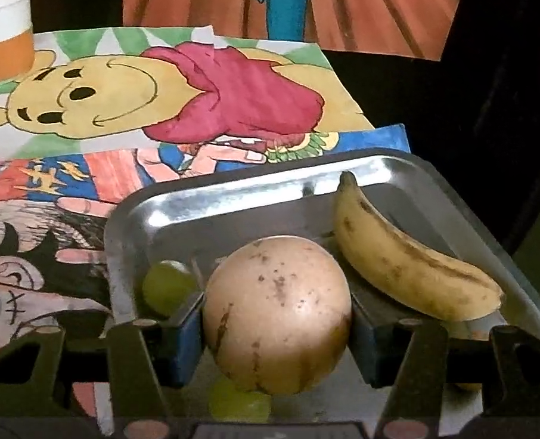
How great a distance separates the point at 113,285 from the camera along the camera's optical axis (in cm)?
20.0

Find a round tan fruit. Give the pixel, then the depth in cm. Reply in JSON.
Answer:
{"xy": [278, 313], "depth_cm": 12.2}

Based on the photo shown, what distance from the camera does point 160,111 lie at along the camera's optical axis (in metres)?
0.337

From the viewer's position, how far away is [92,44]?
0.416m

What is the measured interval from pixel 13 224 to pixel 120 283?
0.092 meters

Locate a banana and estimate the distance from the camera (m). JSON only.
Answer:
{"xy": [409, 259], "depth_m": 0.205}

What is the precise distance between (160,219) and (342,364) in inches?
4.96

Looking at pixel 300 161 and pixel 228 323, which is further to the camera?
pixel 300 161

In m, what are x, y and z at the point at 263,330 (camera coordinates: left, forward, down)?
(0.002, 0.121, 0.031)

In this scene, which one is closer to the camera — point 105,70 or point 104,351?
point 104,351

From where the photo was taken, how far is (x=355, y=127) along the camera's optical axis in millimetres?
361

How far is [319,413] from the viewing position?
0.176 m

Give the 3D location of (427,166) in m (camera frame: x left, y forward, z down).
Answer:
(-0.105, 0.282, -0.035)

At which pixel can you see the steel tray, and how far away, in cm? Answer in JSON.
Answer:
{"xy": [248, 194], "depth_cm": 26.2}

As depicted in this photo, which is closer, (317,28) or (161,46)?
(161,46)

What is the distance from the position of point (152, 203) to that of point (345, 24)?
2.009 ft

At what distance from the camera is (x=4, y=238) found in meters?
0.226

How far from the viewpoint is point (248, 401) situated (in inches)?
6.18

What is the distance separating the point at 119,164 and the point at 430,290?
0.196 m

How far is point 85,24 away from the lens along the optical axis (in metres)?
0.633

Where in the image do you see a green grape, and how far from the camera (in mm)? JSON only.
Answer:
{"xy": [166, 286], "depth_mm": 195}
